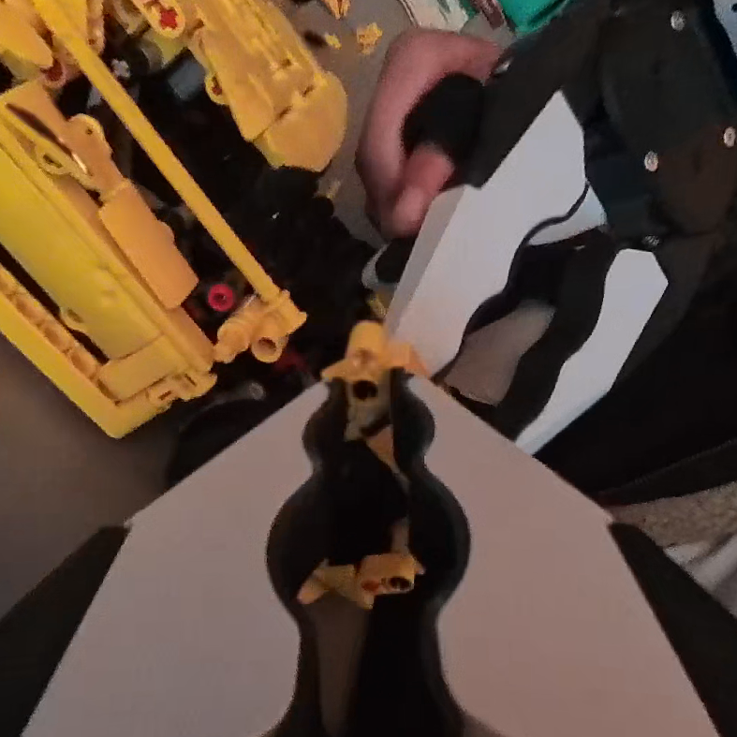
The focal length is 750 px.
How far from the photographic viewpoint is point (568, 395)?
210 millimetres

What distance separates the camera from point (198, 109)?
0.596 feet

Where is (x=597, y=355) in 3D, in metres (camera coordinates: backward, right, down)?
(-0.217, 0.066, -0.002)

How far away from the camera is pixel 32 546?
15.6 cm

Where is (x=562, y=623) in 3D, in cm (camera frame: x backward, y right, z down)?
(-7.9, 2.1, 2.8)

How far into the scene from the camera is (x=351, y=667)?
216 millimetres

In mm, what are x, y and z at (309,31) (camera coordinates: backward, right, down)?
(-451, -32, -186)

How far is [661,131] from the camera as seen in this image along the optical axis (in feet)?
0.743

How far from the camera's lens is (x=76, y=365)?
6.93 inches

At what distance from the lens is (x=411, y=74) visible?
0.237 meters

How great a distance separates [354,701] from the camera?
208mm

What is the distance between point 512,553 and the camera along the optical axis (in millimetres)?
89
